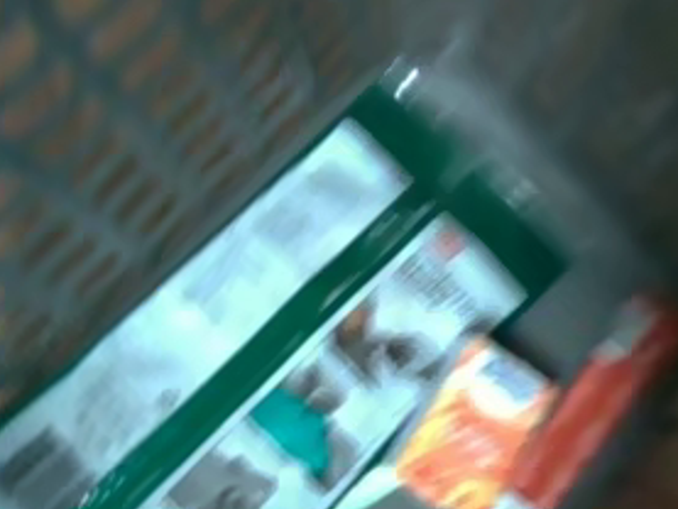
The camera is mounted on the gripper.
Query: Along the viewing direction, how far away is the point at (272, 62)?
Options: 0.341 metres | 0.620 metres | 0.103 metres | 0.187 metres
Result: 0.341 metres
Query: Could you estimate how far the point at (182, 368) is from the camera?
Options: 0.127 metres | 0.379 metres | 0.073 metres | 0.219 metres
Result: 0.379 metres
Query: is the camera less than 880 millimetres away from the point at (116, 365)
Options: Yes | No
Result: Yes
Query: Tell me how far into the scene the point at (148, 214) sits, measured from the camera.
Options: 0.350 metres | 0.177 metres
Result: 0.350 metres
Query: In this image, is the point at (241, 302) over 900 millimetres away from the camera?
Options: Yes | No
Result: No
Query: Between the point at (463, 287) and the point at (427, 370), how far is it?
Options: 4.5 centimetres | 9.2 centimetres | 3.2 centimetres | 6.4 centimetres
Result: 4.5 centimetres
